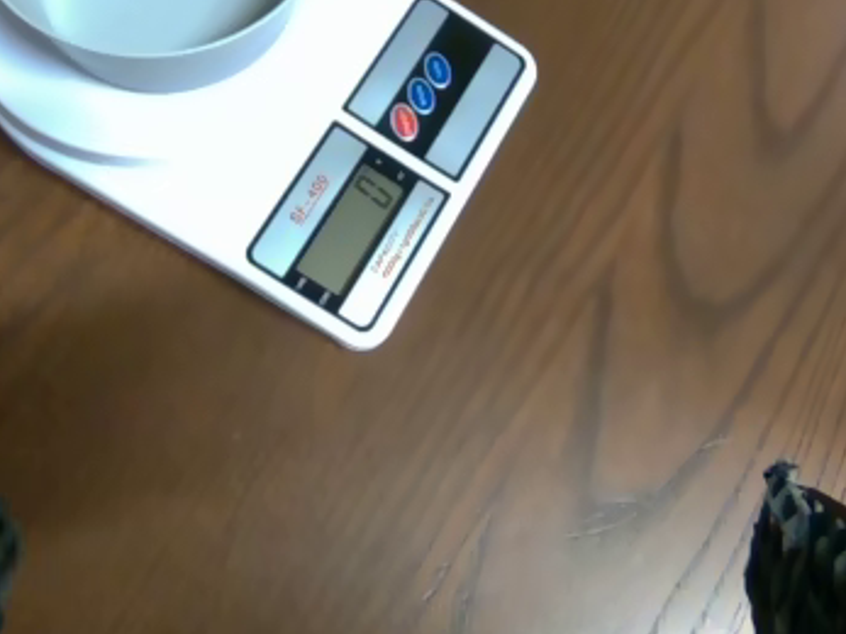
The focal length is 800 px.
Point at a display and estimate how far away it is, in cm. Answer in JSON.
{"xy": [364, 208], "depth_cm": 31.3}
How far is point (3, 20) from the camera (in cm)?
29.5
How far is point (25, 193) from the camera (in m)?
0.318
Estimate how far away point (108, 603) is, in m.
0.275
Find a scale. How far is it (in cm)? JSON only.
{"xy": [298, 167], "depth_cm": 31.1}
